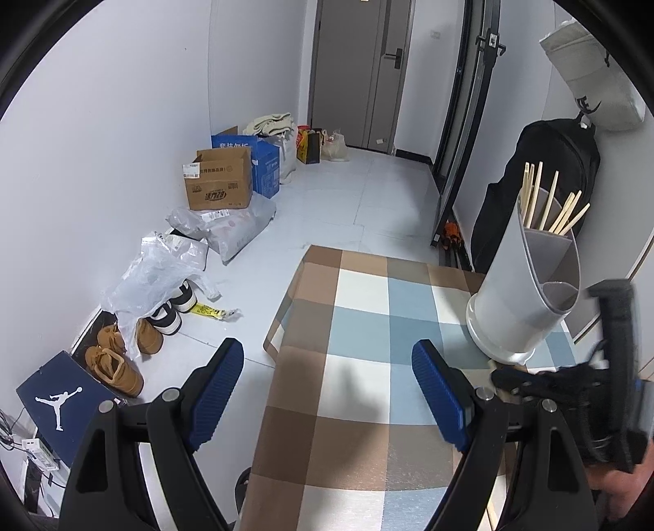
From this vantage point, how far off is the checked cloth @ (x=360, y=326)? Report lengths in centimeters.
I'd estimate 26.6 cm.
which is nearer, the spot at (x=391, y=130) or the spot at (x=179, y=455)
It's the spot at (x=179, y=455).
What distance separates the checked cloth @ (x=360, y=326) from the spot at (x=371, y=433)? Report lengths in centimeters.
They're about 11.6 cm apart.
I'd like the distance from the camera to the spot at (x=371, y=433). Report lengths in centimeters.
Around 18.2 cm.
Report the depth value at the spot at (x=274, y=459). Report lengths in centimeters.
It's about 15.9 cm away.
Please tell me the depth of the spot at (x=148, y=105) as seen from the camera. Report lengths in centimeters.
About 55.6 cm.
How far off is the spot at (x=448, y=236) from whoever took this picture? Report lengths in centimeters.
107.0 cm or so.
